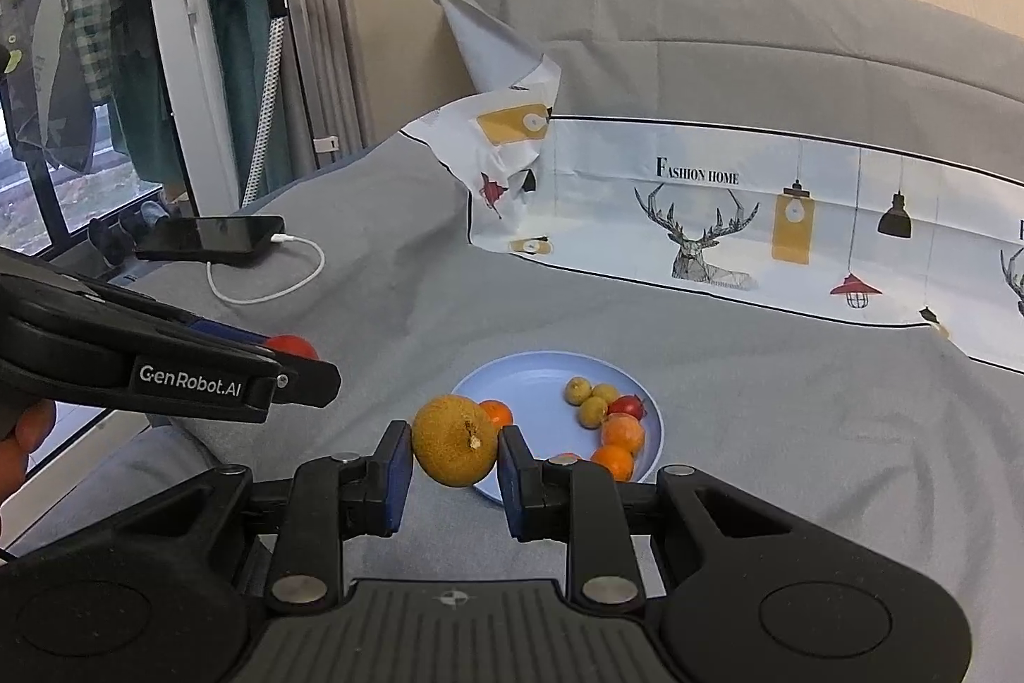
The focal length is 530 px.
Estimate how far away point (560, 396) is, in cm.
49.9
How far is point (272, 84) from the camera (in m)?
0.826
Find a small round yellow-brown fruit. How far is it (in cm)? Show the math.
Location: (454, 432)
Edge pixels: (454, 395), (454, 487)
Span in the image = 487 - 395 = 92 px
True span ~ 2.2 cm
Depth = focal length * true span / span in the image = 530 * 2.2 / 92 = 12.7 cm
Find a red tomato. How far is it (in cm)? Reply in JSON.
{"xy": [627, 404], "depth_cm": 44.9}
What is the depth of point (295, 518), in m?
0.075
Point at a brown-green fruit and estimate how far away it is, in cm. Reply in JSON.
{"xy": [575, 391], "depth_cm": 48.0}
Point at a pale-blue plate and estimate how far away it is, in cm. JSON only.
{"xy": [529, 382], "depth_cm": 51.5}
